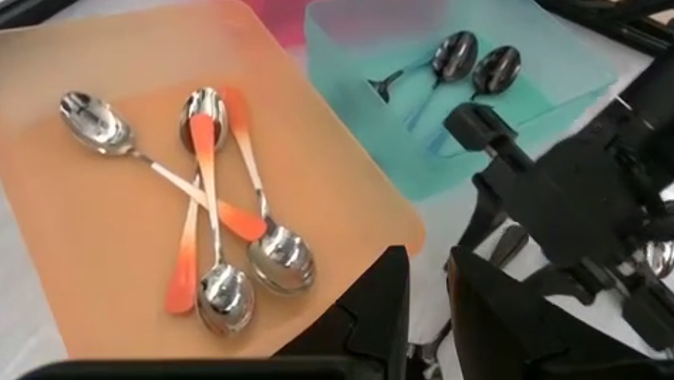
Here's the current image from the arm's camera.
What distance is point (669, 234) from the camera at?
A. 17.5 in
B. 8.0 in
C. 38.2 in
B
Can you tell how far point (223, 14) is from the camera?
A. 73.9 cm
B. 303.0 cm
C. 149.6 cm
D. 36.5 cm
D
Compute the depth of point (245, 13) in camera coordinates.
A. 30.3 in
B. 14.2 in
B
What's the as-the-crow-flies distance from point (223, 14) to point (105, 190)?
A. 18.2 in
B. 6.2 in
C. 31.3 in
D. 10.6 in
B
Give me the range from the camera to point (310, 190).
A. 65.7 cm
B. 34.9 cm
B
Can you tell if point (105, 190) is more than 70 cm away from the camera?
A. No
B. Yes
A
